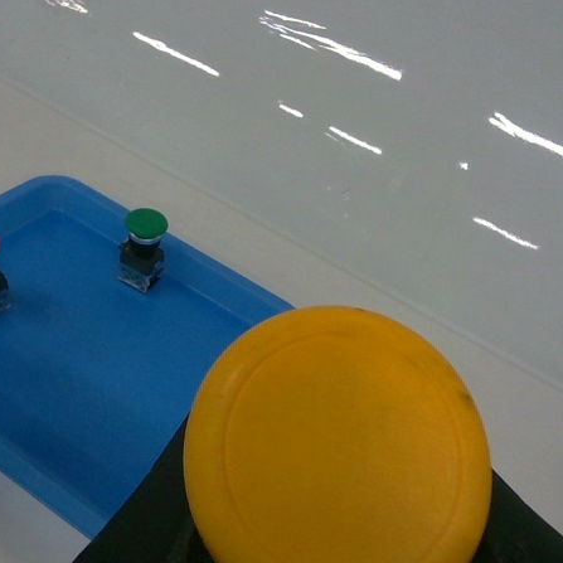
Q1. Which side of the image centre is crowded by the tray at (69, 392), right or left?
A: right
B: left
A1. B

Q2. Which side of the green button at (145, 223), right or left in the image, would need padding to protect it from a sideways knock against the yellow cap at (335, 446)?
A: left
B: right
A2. B

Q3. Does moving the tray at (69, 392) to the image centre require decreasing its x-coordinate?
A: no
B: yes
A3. A

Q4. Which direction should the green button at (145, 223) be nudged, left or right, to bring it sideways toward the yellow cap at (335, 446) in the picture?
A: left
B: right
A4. B

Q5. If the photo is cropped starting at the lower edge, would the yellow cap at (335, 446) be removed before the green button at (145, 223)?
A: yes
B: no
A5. A

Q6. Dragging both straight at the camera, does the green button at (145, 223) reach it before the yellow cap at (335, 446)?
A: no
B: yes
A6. A

